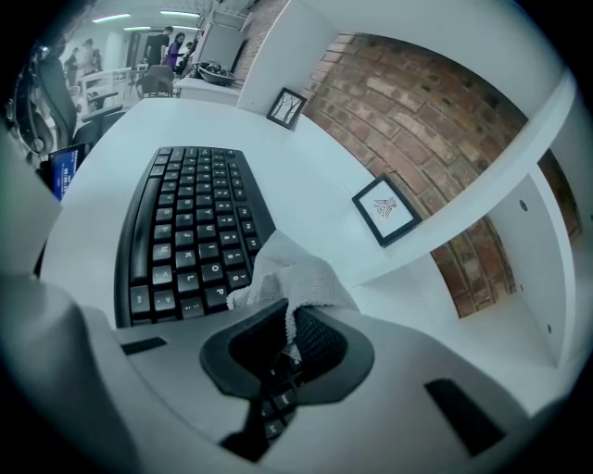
**Which one is more distant from the lens: the spot at 353,348 or the cloth located at 295,274? Tell me briefly.**
The cloth located at 295,274, by depth.

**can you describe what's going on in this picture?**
a gripper is holding a pale cloth over a white desk, right by a black keyboard. two small framed pictures sit near a brick wall, with white shelving around them. a few people are in the room in the background.

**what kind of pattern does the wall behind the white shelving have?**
it has a brick pattern in brownish tones.

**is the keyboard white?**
no, the keyboard is black.

**Is the keys located at 188,235 in front of the spot at 261,219, as seen from the camera? Reply YES or NO.**
YES

